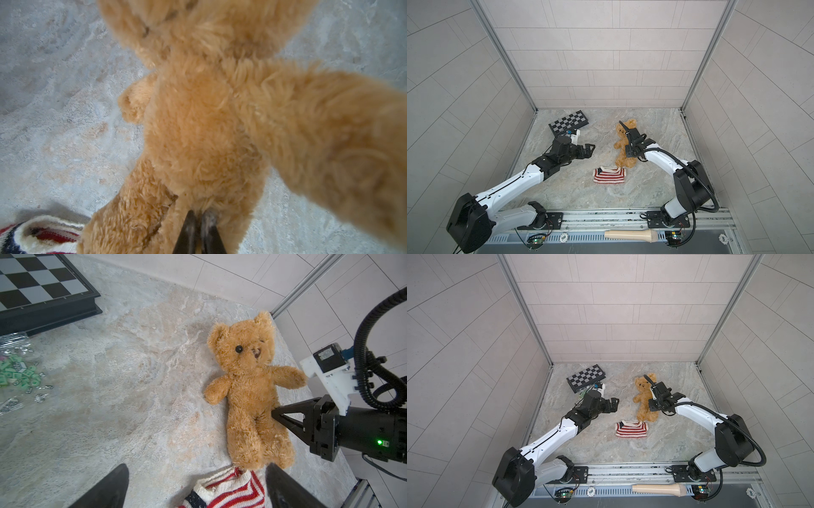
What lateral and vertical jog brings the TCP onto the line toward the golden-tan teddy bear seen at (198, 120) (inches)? 0.1 inches right and 2.2 inches up
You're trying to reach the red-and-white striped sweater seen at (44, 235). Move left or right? left
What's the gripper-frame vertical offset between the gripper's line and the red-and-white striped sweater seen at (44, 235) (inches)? 3.2 inches down
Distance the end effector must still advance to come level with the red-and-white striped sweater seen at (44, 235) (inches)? roughly 1.6 inches
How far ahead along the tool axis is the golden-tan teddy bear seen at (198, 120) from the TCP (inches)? roughly 0.9 inches
